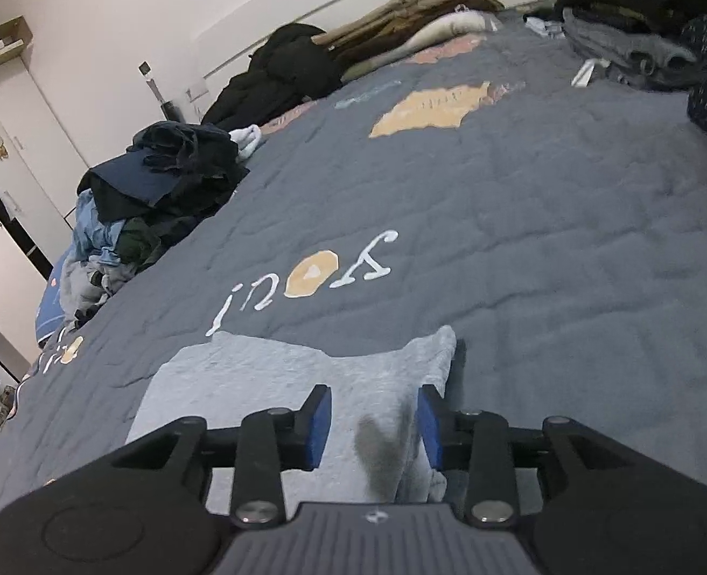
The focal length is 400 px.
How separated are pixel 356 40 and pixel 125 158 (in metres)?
0.81

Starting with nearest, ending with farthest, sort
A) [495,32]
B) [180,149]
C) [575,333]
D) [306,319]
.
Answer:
[575,333] → [306,319] → [180,149] → [495,32]

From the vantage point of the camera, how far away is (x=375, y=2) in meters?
1.24

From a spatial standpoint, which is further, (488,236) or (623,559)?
(488,236)

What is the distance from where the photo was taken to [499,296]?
23.9 centimetres

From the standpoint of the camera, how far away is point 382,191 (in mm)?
436

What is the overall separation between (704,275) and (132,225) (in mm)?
828

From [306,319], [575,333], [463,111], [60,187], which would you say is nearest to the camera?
[575,333]

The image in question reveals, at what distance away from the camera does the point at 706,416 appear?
11.6cm

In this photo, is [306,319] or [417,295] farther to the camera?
[306,319]

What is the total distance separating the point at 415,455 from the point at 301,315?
7.95 inches

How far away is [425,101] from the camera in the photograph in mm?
653

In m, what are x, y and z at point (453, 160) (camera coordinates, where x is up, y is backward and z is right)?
(0.139, -0.415, 0.108)

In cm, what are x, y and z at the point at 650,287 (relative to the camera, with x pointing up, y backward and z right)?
(0.1, -18.1, 16.6)

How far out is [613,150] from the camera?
28.4 centimetres

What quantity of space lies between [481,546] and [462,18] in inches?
53.75

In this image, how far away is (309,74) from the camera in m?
1.14

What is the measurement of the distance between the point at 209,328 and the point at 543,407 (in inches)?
12.62

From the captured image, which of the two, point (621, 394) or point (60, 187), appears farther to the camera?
point (60, 187)

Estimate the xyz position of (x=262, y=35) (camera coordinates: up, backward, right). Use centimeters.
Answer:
(104.4, -140.1, -39.0)

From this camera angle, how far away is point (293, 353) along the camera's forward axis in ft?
0.82

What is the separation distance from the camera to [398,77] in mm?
886

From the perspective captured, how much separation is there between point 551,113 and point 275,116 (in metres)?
1.04
